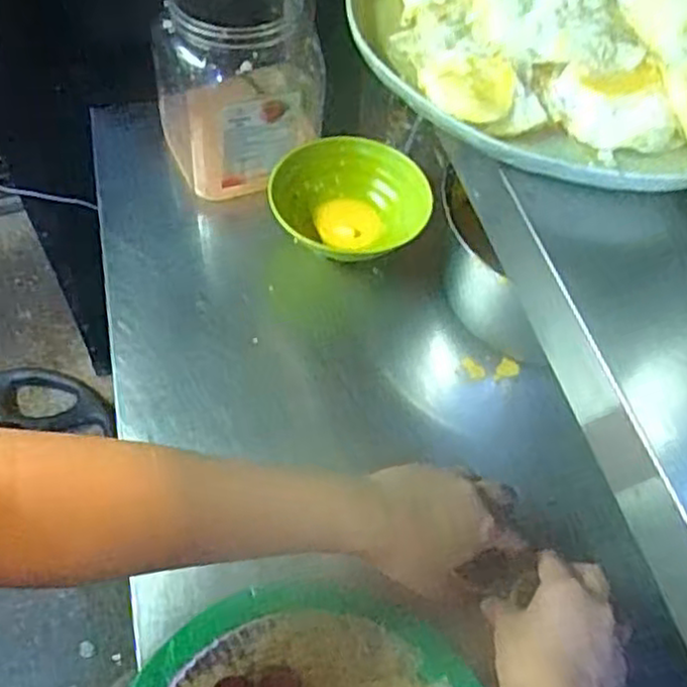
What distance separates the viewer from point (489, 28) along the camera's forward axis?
0.379m

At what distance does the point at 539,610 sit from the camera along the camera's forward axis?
43.5cm

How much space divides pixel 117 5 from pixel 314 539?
2.332ft

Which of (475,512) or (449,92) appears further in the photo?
(475,512)

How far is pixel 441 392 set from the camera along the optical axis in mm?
636

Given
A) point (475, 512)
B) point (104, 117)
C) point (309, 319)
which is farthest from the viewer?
point (104, 117)

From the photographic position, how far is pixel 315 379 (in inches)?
24.78

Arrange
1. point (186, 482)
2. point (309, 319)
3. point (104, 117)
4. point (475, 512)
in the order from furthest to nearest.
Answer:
point (104, 117) → point (309, 319) → point (475, 512) → point (186, 482)

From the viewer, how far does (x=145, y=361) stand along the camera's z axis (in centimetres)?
62.3

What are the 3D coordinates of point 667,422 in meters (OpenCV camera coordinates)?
(0.159, 0.039, 0.370)

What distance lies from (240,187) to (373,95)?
0.573 feet

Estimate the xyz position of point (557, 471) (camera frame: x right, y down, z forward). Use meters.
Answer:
(0.173, 0.104, 0.603)

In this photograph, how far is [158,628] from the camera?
0.496 m

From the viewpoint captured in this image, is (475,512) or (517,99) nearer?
(517,99)

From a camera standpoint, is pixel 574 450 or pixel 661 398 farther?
pixel 574 450

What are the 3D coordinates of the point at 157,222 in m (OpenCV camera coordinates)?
(-0.188, -0.123, 0.727)

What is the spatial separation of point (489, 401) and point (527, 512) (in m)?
0.100

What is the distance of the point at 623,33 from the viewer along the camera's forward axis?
1.213 ft

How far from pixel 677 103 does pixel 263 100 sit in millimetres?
402

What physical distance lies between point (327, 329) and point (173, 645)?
0.964 ft

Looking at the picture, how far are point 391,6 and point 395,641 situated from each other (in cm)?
39.4

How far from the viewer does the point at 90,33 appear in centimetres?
86.5

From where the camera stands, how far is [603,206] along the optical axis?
349 millimetres
